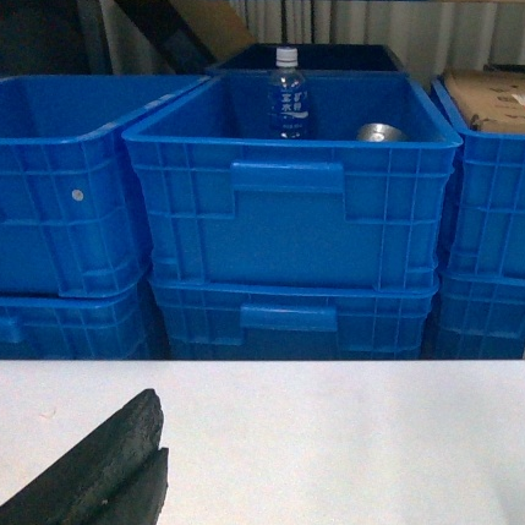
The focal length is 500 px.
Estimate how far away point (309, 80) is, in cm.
79.0
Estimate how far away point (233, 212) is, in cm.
47.8
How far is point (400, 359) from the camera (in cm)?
56.9
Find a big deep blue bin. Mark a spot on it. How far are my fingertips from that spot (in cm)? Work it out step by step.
Where the fingertips would meet: pixel (367, 396), depth ≈ 10.0 cm
Big deep blue bin: pixel (331, 209), depth ≈ 47.4 cm
Ahead = object depth − fingertip depth = 47.4 − 10.0 = 37.4 cm
Right of the fingertips ≈ -0.2 cm
Down from the fingertips ≈ -9.4 cm
Distance = √(ahead² + right² + down²) = √(37.4² + (-0.2)² + (-9.4)²) = 38.6 cm
